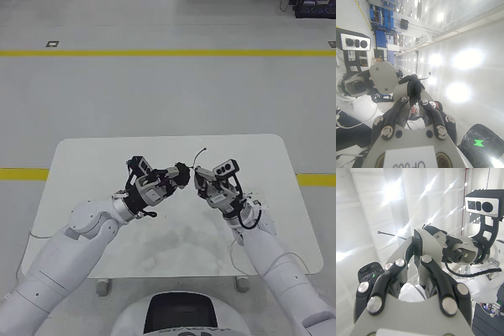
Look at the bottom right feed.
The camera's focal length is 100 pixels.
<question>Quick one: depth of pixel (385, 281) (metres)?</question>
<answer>0.079 metres</answer>
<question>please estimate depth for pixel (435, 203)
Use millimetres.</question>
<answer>3834 millimetres</answer>
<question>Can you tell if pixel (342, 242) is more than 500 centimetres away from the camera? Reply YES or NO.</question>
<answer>NO</answer>
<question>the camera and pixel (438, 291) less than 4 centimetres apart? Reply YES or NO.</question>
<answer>NO</answer>
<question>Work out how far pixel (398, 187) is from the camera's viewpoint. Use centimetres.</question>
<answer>255.7 centimetres</answer>
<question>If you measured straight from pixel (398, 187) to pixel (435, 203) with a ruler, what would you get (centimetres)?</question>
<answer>179.3 centimetres</answer>
